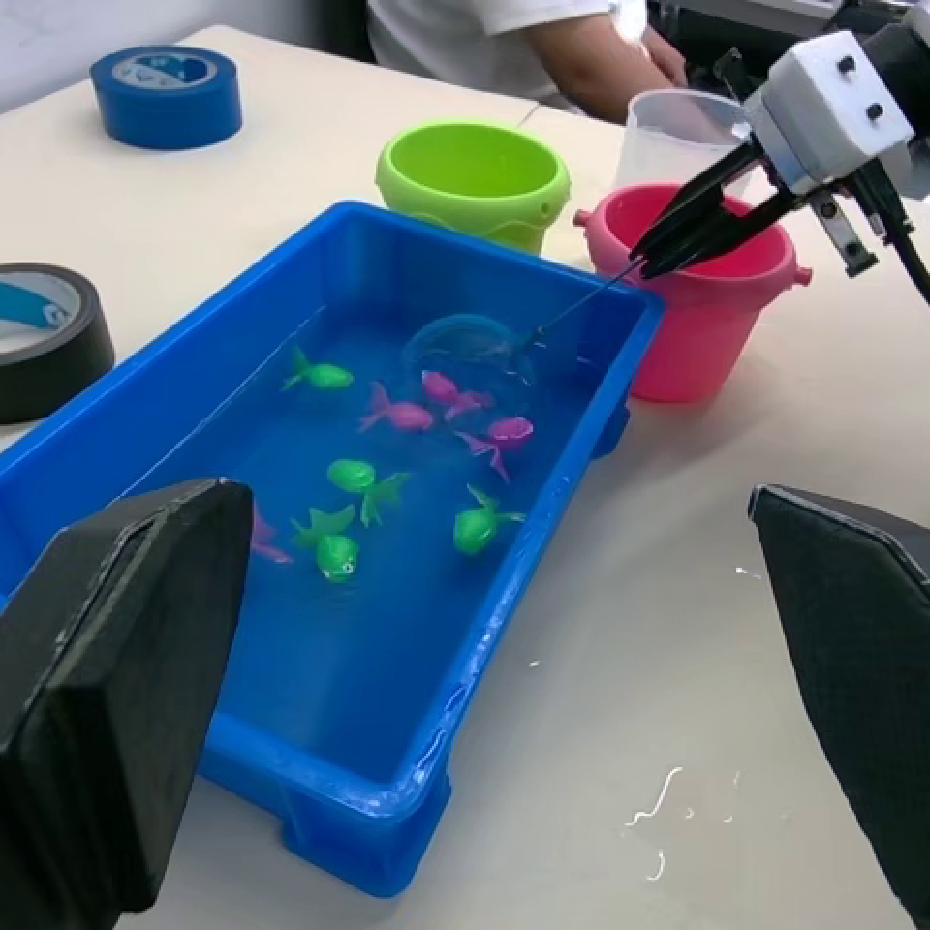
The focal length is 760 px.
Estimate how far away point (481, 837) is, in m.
0.262
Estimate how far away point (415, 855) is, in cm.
24.7
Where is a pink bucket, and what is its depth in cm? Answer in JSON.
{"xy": [713, 301], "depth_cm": 38.7}
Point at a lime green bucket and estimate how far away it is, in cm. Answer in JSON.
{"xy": [477, 179], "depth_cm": 50.6}
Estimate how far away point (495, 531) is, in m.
0.339
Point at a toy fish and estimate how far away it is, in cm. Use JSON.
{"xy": [477, 524], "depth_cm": 33.4}
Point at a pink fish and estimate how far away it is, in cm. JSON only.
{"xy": [409, 417], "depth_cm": 39.2}
